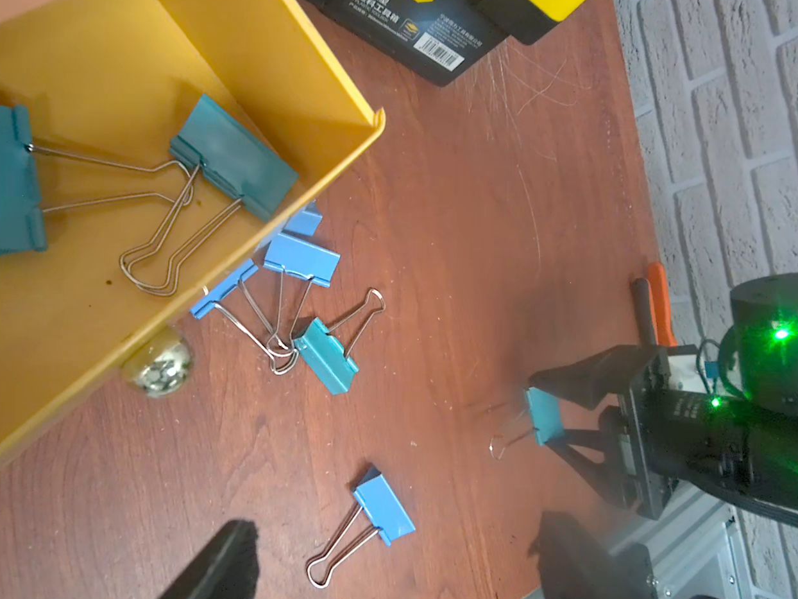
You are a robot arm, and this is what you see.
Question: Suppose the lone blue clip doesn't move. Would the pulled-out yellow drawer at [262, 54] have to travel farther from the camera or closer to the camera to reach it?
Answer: Farther.

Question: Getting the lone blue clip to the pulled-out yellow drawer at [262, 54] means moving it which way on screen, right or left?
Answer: Left.

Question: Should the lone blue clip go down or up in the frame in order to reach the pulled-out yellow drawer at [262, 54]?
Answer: Up.

